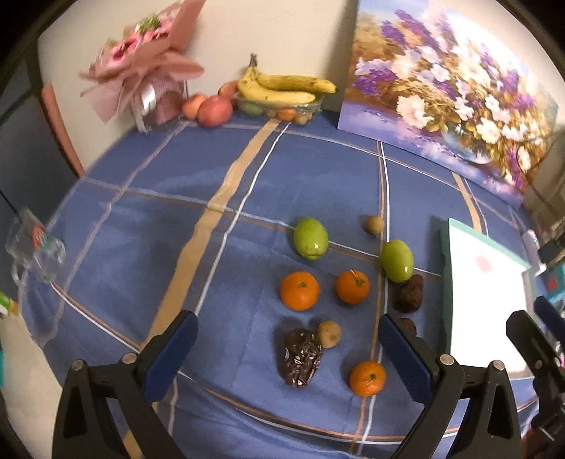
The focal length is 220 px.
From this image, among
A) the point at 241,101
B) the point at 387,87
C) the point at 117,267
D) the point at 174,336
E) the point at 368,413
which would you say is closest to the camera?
the point at 174,336

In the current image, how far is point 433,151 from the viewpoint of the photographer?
0.370 meters

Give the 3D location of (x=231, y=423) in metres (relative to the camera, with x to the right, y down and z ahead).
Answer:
(-0.054, 0.173, 0.157)

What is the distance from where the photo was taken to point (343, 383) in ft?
0.610

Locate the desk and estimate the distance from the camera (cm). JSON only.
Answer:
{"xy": [141, 183], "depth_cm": 30.8}

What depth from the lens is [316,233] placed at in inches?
9.37

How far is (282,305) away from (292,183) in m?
0.180

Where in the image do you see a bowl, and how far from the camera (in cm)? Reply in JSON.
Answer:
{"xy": [311, 106], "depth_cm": 37.1}

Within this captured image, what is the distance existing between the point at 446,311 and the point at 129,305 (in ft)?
1.289

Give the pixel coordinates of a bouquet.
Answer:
(141, 70)

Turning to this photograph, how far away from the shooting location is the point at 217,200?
0.955ft

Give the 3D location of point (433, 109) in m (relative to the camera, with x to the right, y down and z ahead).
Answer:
(0.308, -0.288, 0.302)

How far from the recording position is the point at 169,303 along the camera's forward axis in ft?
0.713

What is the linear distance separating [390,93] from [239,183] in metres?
0.351

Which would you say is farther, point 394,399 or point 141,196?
point 141,196

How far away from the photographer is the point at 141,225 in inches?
10.46

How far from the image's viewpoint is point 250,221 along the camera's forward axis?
0.907 feet

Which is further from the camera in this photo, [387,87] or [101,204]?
[387,87]

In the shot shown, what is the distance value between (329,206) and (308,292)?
0.140 meters

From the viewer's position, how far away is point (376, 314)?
0.225 m
